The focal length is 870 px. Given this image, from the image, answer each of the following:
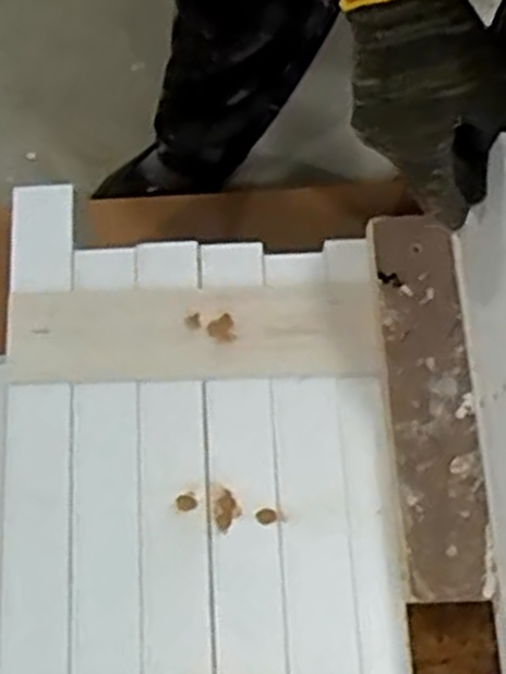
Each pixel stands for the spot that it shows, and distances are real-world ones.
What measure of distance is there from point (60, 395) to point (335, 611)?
0.237 m

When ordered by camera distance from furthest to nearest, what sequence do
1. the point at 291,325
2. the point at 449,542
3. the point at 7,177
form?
1. the point at 7,177
2. the point at 291,325
3. the point at 449,542

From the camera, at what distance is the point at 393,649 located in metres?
0.565

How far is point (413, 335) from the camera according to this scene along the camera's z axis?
607 millimetres

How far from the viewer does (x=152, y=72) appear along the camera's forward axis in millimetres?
1099

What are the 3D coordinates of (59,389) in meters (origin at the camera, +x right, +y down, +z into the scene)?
(-0.137, 0.038, 0.609)

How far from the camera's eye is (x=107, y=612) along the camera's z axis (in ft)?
1.838

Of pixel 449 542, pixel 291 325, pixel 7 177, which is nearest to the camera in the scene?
pixel 449 542

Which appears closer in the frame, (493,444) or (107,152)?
(493,444)

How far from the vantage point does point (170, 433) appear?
0.602m

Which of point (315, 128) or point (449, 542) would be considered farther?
point (315, 128)

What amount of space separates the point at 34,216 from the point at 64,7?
651 mm

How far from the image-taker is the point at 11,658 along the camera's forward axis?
21.55 inches

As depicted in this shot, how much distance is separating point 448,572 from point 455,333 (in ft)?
0.522

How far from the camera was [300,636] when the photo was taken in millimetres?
567

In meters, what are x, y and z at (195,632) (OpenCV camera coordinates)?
(-0.037, 0.192, 0.563)

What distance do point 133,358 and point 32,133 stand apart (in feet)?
1.885

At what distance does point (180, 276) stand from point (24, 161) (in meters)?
0.517

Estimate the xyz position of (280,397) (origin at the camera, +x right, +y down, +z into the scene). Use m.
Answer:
(0.019, 0.042, 0.605)

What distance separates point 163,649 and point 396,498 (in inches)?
7.19

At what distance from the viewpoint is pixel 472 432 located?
58.8 centimetres

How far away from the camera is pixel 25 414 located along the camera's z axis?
1.975ft
